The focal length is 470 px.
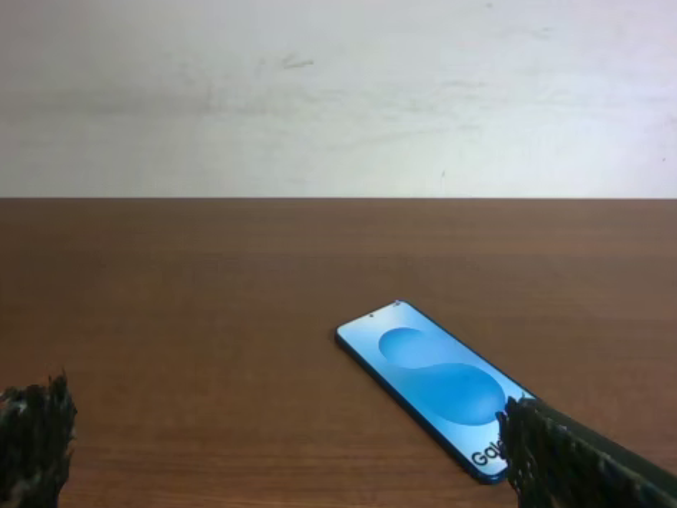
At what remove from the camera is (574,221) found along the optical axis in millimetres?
573

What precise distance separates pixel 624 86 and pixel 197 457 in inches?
23.23

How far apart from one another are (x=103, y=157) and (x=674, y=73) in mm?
693

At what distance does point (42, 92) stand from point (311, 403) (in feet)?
1.71

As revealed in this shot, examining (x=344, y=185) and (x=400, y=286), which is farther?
(x=344, y=185)

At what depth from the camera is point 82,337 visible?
37.1cm

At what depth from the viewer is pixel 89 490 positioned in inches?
10.11

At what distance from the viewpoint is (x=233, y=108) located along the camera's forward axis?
0.56 meters

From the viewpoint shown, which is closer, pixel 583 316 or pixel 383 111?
pixel 583 316

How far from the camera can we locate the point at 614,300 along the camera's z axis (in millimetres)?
436

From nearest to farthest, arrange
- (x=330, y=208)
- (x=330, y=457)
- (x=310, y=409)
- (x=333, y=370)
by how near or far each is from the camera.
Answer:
(x=330, y=457) < (x=310, y=409) < (x=333, y=370) < (x=330, y=208)

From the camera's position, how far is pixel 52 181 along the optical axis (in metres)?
0.61

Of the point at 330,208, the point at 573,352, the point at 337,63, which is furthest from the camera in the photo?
the point at 330,208

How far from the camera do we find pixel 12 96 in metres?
0.55

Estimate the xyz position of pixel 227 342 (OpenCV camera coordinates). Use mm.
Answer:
(-91, 72, 373)

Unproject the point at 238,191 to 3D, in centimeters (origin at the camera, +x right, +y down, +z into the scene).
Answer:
(-13.6, -8.4, 62.2)

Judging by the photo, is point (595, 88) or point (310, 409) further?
point (595, 88)

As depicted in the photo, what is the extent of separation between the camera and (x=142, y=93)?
555 millimetres

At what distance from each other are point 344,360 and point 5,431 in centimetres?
30.4

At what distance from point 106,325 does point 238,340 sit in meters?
0.12

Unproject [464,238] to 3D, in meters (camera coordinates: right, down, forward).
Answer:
(0.138, -0.017, 0.532)

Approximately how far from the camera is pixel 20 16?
20.02 inches

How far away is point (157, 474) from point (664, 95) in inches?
25.40
